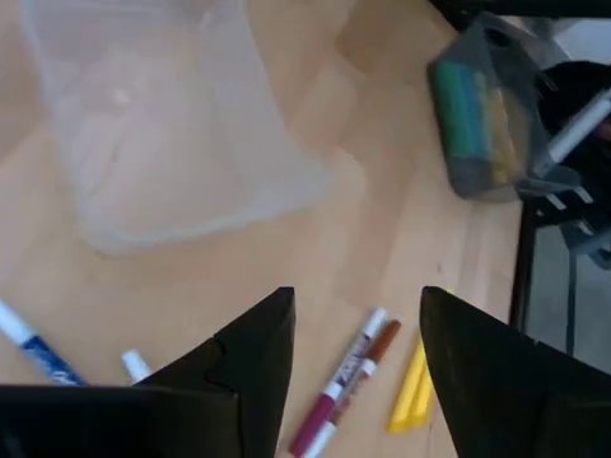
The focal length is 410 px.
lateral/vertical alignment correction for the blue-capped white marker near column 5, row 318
167 mm to the left / 59 mm down
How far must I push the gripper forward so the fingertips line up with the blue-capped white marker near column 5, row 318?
86 mm
